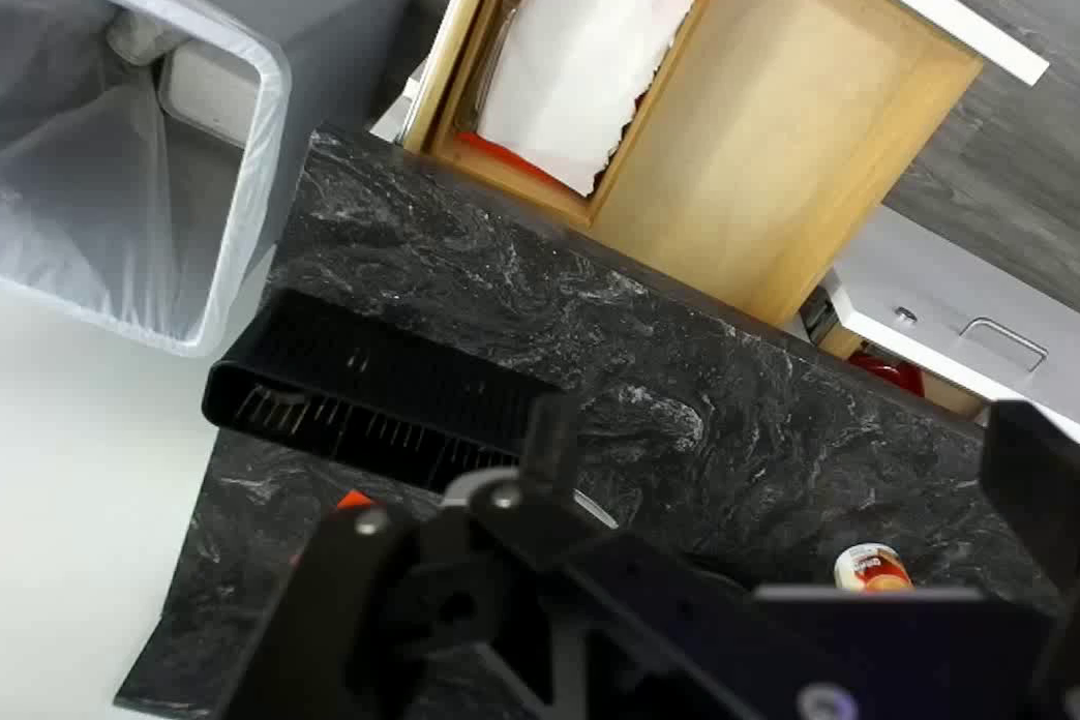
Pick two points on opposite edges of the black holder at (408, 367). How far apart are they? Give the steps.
Actual size ≈ 11.6 cm
Edge pixels: (354, 465), (401, 331)
Apparent size = √((401 - 354)² + (465 - 331)²) = 142 px
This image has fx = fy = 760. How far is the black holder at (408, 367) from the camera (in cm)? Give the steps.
Depth = focal length · actual size / apparent size = 760 · 11.6 / 142 = 62.1 cm
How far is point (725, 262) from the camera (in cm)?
77.7
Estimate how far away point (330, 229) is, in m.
0.587
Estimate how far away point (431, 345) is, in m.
0.642
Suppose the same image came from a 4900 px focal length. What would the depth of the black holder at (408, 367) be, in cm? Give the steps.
Depth = focal length · actual size / apparent size = 4900 · 11.6 / 142 = 400.3 cm
